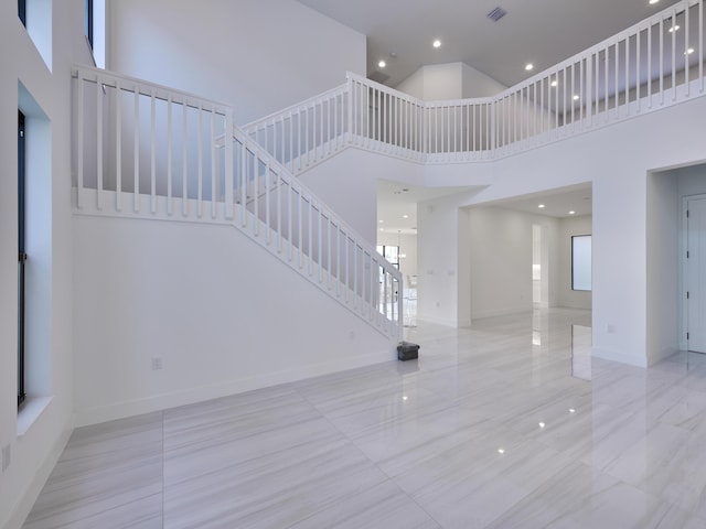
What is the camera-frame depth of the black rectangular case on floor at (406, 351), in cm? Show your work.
Edges: (396, 348), (419, 348)
Real size across the view ≈ 30.8 cm
Size in pixels = 419 - 396 = 23 px
Focal length ≈ 320 px
Depth = focal length * real size / size in pixels = 320 * 30.8 / 23 = 428.5 cm
